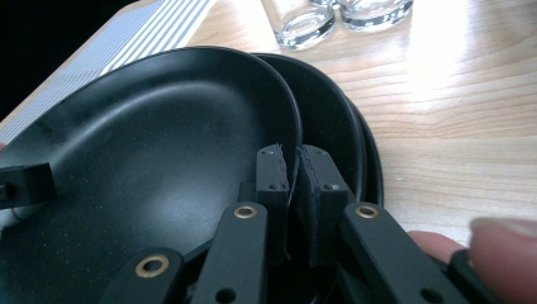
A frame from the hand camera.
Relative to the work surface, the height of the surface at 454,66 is 0.0 cm.
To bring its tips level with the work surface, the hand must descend 4.5 cm.
